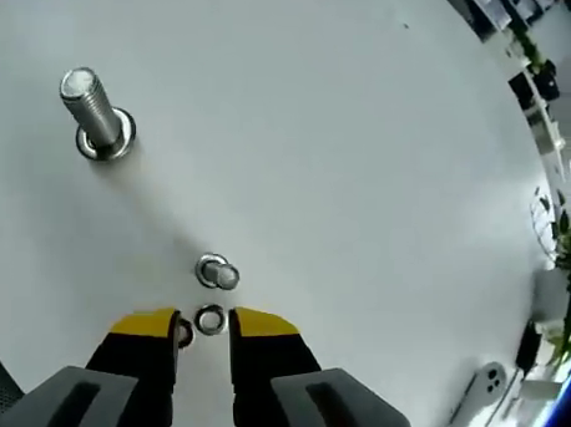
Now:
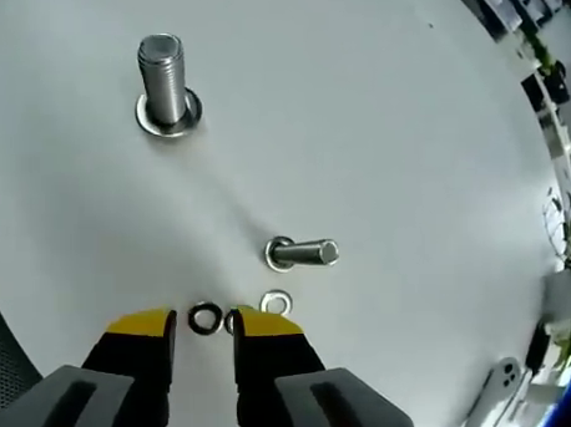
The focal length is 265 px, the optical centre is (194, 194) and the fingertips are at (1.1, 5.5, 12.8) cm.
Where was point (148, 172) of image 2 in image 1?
[91, 193]
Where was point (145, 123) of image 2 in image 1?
[84, 148]
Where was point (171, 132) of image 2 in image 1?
[108, 154]
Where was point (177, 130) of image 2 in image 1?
[114, 152]
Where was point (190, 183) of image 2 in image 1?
[131, 202]
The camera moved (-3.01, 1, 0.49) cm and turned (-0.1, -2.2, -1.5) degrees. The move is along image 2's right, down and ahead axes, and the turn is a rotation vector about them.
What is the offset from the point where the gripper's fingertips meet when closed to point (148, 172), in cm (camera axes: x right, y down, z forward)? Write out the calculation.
Match in image 1: (91, 193)
Lens distortion: too large to triangulate
Depth ≈ 15.1 cm
Right of the camera = (x − centre x) × depth ÷ focal length = (148 − 194) × 15.1 ÷ 265 = -2.6 cm
Down from the camera = (y − centre y) × depth ÷ focal length = (172 − 194) × 15.1 ÷ 265 = -1.3 cm
Offset = (right, down, depth) − fingertips = (-2.6, -1.3, 15.1) − (1.1, 5.5, 12.8) = (-3.7, -6.8, 2.3) cm
Would closing now pinch that exact spot? no
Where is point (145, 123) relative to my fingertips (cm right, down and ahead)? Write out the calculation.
Match in image 1: (84, 148)
Lens distortion: too large to triangulate
Depth ≈ 14.2 cm
Right of the camera = (x − centre x) × depth ÷ focal length = (145 − 194) × 14.2 ÷ 265 = -2.6 cm
Down from the camera = (y − centre y) × depth ÷ focal length = (123 − 194) × 14.2 ÷ 265 = -3.8 cm
Offset = (right, down, depth) − fingertips = (-2.6, -3.8, 14.2) − (1.1, 5.5, 12.8) = (-3.7, -9.3, 1.4) cm
Would closing now pinch that exact spot? no
